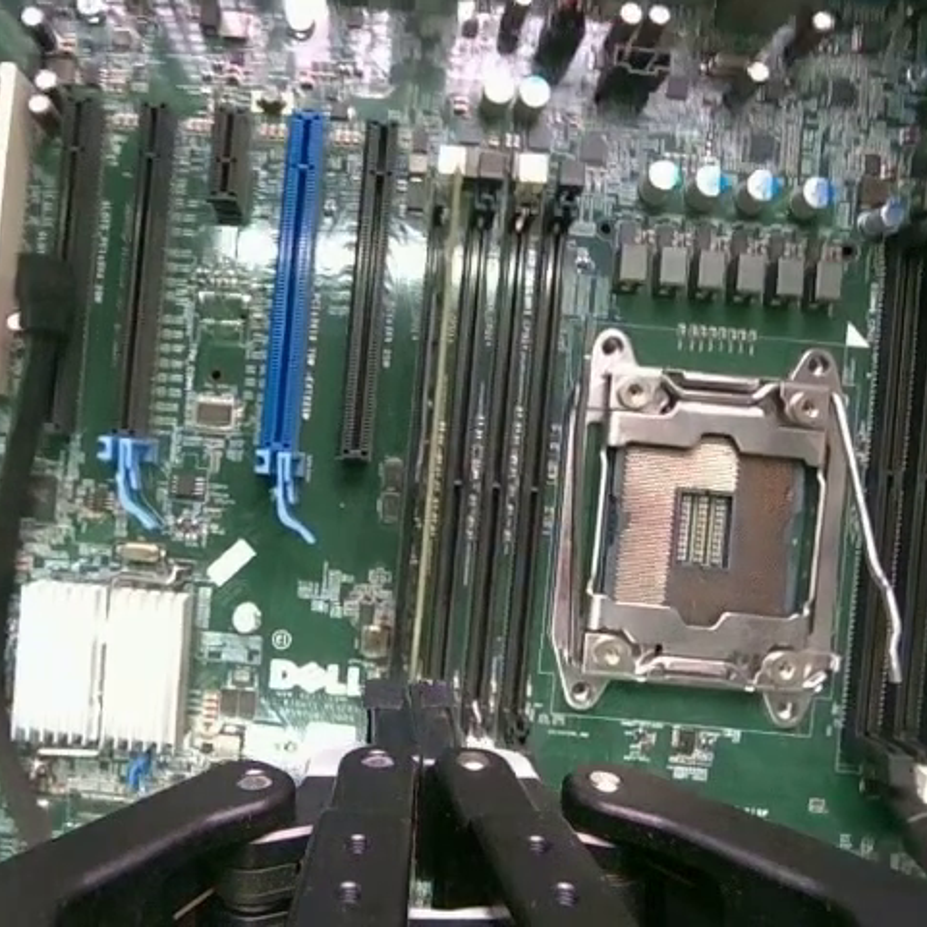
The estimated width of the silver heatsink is 45 millimetres.
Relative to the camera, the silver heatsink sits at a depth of 203 millimetres.
